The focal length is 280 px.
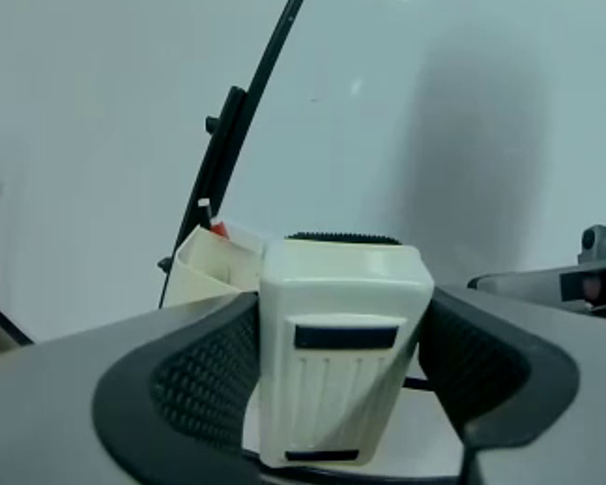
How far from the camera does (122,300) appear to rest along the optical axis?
1.376 ft

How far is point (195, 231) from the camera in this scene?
12.59 inches

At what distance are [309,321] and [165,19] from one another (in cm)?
45.2

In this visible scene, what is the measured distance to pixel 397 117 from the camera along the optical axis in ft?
1.060

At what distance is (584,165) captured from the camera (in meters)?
0.319

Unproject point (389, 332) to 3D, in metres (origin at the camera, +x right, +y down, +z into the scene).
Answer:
(0.026, 0.028, 0.086)

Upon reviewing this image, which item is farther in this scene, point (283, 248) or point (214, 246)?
point (214, 246)

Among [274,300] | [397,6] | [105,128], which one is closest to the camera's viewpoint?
[274,300]

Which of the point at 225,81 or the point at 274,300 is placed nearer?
the point at 274,300

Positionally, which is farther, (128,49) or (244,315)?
(128,49)

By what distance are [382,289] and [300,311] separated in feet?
0.078

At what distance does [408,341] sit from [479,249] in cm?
34.8

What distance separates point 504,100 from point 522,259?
0.791 ft

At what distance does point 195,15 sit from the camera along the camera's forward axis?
30.4 cm

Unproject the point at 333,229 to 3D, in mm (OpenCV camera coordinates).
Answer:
(40, -16, 367)

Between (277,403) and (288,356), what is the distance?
2.5cm

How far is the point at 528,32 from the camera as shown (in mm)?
270

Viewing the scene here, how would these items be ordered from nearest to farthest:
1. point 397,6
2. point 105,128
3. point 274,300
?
1. point 274,300
2. point 397,6
3. point 105,128

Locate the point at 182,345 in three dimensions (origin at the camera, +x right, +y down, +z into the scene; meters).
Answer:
(-0.027, 0.024, 0.063)

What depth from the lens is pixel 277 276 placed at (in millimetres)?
80

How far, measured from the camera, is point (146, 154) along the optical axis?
1.181ft

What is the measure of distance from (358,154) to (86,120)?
41.3 centimetres

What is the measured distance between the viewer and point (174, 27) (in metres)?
0.310
